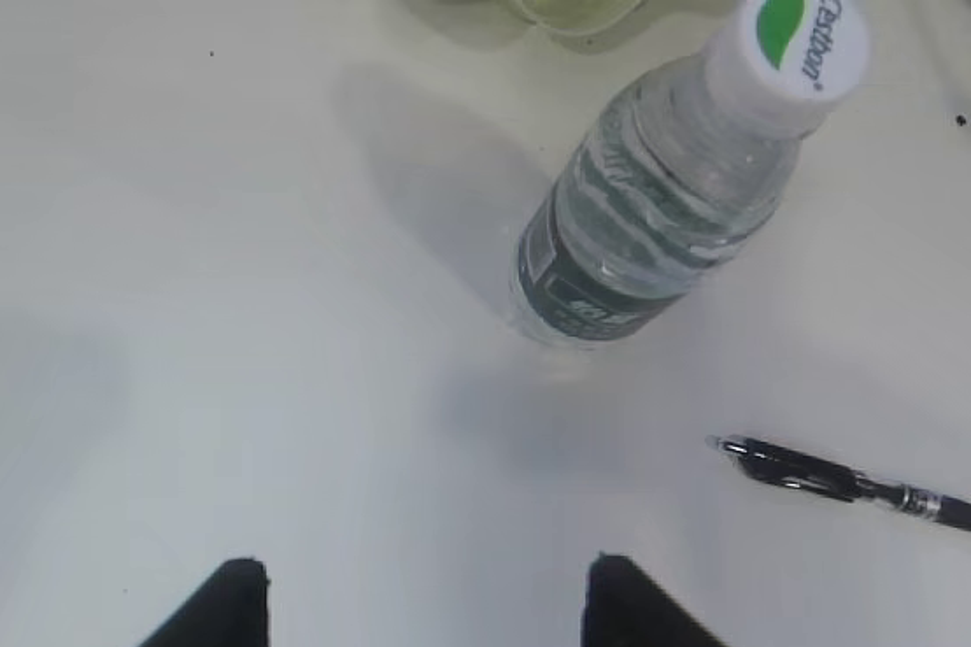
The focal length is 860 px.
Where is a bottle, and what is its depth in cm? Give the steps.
Pixel: (684, 165)
Opposite edges: (607, 109), (764, 220)
Apparent size = √((764 − 607)² + (220 − 109)²) = 192 px
Real size ≈ 5.3 cm
Depth = focal length × real size ÷ apparent size = 860 × 5.3 ÷ 192 = 23.7 cm
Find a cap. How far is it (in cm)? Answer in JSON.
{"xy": [786, 60], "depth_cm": 18.7}
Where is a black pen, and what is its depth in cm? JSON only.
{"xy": [766, 463], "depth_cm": 34.8}
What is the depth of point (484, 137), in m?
0.367
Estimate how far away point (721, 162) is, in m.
0.216
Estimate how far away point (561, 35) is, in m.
0.382
